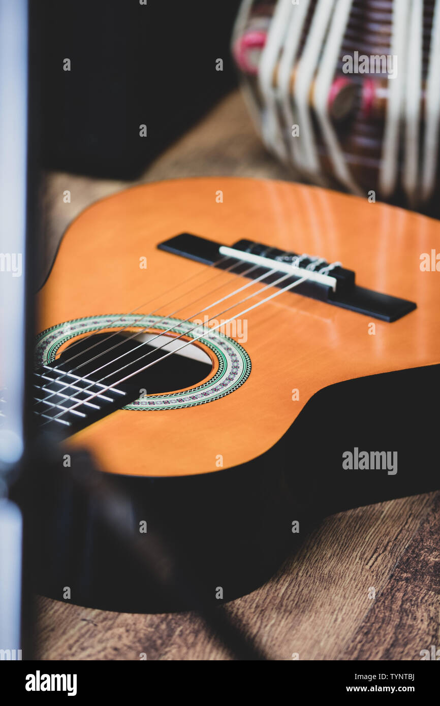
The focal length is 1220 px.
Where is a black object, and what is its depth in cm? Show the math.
Position in the image: (306, 288)
Endpoints: (159, 244), (409, 311)
Size in the image = √((409 - 159)² + (311 - 244)²) = 259 px
Real size ≈ 16.1 cm
Distance from the camera = focal length × real size / size in the image = 1220 × 16.1 / 259 = 75.8 cm
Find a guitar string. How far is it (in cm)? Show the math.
Position in the image: (187, 343)
Endpoints: (43, 423), (310, 275)
Size in the image = √((310 - 43)² + (423 - 275)²) = 305 px
Real size ≈ 17.6 cm
Distance from the camera = focal length × real size / size in the image = 1220 × 17.6 / 305 = 70.4 cm
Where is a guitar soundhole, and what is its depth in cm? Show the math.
Position in the image: (137, 358)
Endpoints: (62, 354), (212, 367)
Size in the image = √((212 - 62)² + (367 - 354)²) = 151 px
Real size ≈ 8.6 cm
Distance from the camera = focal length × real size / size in the image = 1220 × 8.6 / 151 = 69.5 cm
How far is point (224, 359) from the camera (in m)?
0.686
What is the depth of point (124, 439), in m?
0.613
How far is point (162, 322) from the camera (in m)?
0.716
